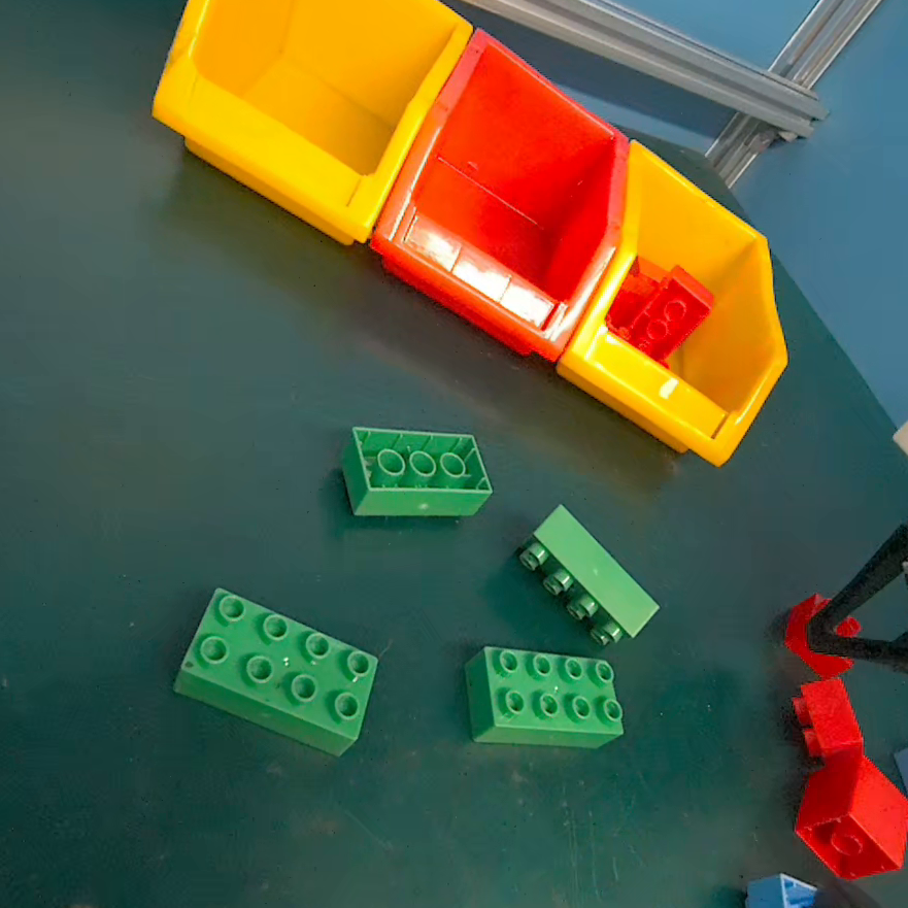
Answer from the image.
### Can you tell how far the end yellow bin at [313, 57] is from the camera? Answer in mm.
About 454 millimetres

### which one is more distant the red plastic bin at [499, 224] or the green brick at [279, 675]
The red plastic bin

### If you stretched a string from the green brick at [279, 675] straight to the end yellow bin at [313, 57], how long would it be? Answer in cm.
About 40.0 centimetres

